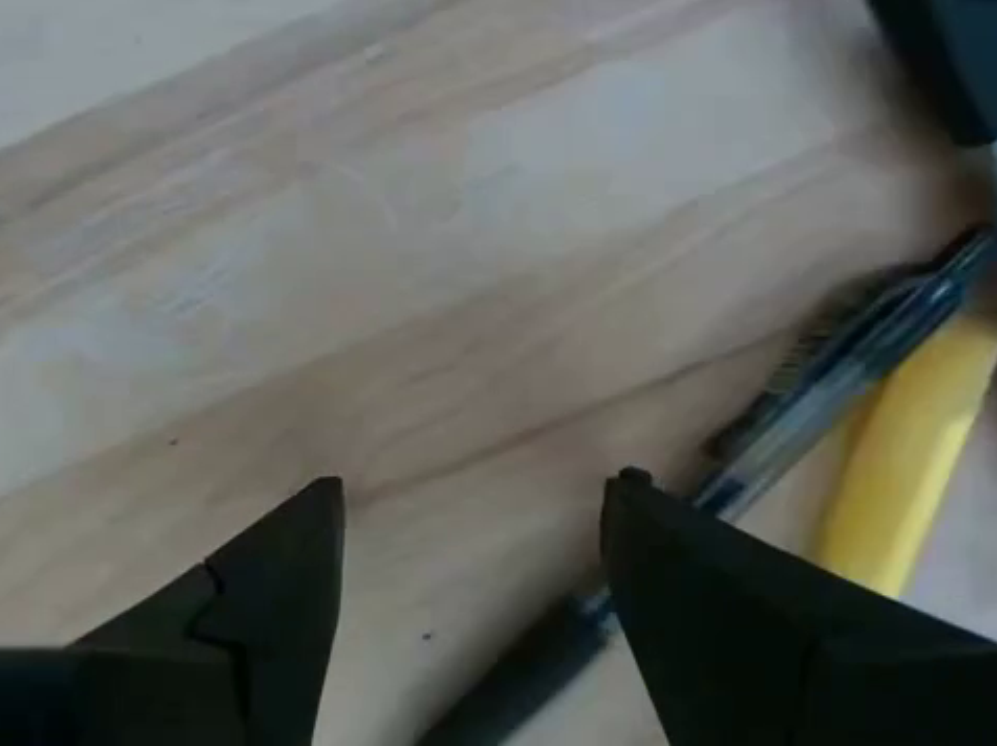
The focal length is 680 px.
Q1. Would the black pen at (816, 381) need to move right to be level horizontally with the gripper, the gripper staying put? Write 1 for yes and 0 for no.
A1. 0

Q2. Toward which side of the image, left or right, must the yellow pen at (910, 446) move to be horizontally centred?
A2. Left

